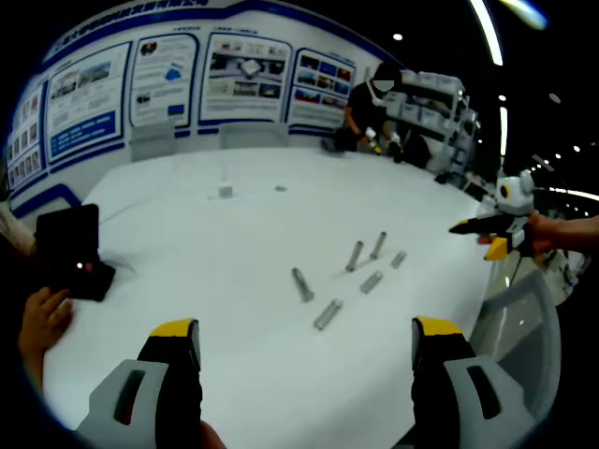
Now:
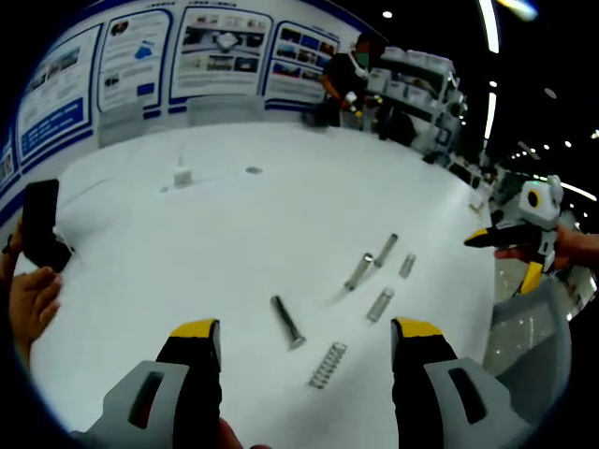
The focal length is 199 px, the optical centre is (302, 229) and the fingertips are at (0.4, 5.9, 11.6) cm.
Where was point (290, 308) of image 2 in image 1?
[304, 277]
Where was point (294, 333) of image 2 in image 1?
[306, 290]
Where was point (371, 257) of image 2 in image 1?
[364, 243]
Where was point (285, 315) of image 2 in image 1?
[301, 278]
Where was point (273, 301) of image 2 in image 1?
[292, 272]
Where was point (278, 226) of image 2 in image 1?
[301, 228]
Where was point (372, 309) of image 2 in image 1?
[365, 283]
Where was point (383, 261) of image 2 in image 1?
[378, 253]
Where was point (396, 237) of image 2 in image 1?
[385, 234]
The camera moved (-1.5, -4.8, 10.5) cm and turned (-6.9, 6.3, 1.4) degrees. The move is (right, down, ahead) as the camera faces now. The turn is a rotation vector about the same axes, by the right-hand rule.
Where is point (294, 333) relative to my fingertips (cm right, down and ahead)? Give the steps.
Same point in image 1: (306, 290)
Lens distortion: too large to triangulate
Estimated depth: about 17.4 cm
Right of the camera: about -0.8 cm
Down from the camera: about 10.1 cm
From the fingertips = (right, down, depth) - fingertips = (-0.8, 10.1, 17.4) - (0.4, 5.9, 11.6) = (-1.2, 4.2, 5.8) cm
Between the fingers? no
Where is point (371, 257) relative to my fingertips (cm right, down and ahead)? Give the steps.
Same point in image 1: (364, 243)
Lens distortion: small
Without the rotation = (364, 243) rotated by (6.9, -6.3, -1.4) degrees = (341, 218)
Parallax in y = 218 - 257 = -39 px
Pixels from centre = 218 - 229 = -11 px
Depth = (focal length * move down - pixels from centre * move ahead) / parallax = (199 * (-4.8) - (-11) * 10.5) / (-39) = (-955.2 - (-115.5)) / (-39) = -839.7 / (-39) = 21.5 cm
Right of the camera: about 7.8 cm
Down from the camera: about 3.2 cm
From the fingertips = (right, down, depth) - fingertips = (7.8, 3.2, 21.5) - (0.4, 5.9, 11.6) = (7.4, -2.7, 9.9) cm
Between the fingers? no
